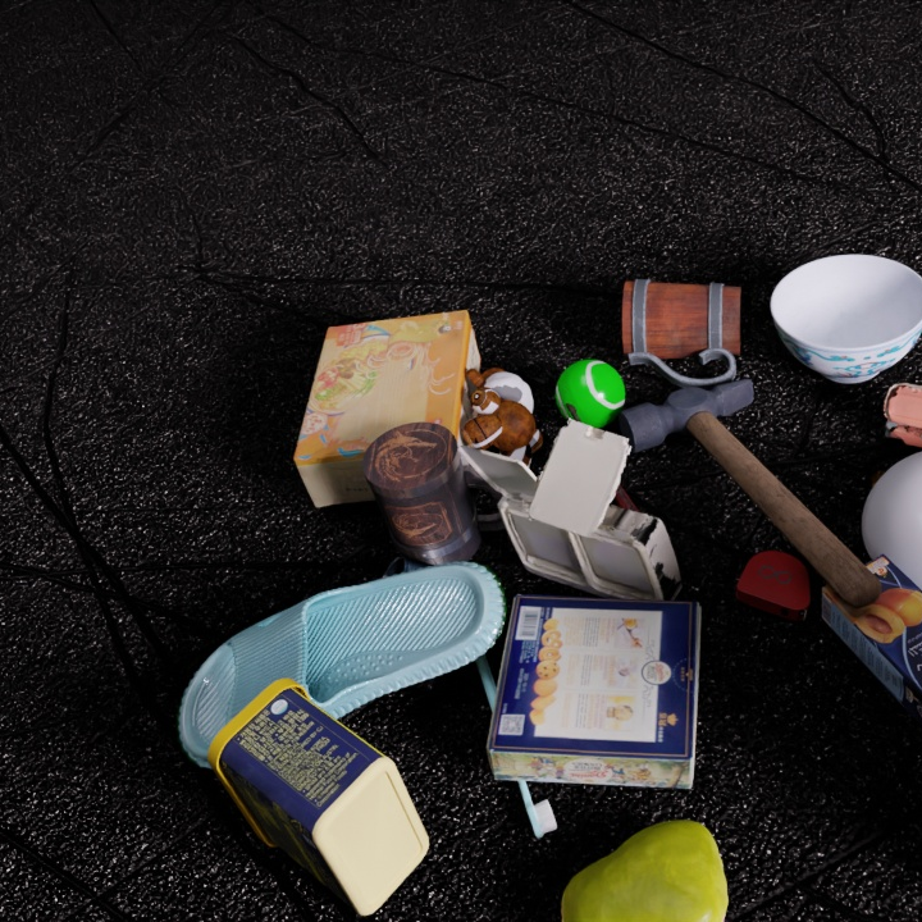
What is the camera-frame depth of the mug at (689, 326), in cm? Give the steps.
Edges: (622, 329), (740, 329)
Real size across the view ≈ 11.5 cm
Size in pixels = 740 − 622 = 118 px
Focal length ≈ 1180 px
Depth = focal length × real size ÷ size in pixels = 1180 × 11.5 ÷ 118 = 115.0 cm
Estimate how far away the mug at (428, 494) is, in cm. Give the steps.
Edges: (402, 424), (440, 565)
Real size across the view ≈ 12.4 cm
Size in pixels = √((440 − 402)² + (565 − 424)²) = 146 px
Depth = focal length × real size ÷ size in pixels = 1180 × 12.4 ÷ 146 = 100.2 cm
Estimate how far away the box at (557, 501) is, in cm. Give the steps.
Edges: (572, 421), (651, 600)
Real size across the view ≈ 15.0 cm
Size in pixels = √((651 − 572)² + (600 − 421)²) = 196 px
Depth = focal length × real size ÷ size in pixels = 1180 × 15.0 ÷ 196 = 90.3 cm
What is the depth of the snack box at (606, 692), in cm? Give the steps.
Edges: (491, 707), (697, 707)
Real size across the view ≈ 15.1 cm
Size in pixels = 697 − 491 = 206 px
Depth = focal length × real size ÷ size in pixels = 1180 × 15.1 ÷ 206 = 86.5 cm
